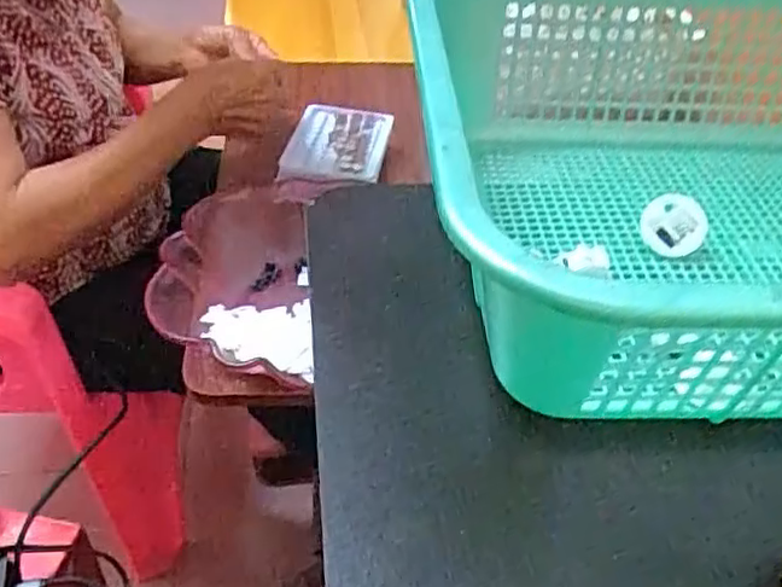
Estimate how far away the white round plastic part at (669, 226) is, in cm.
40.1
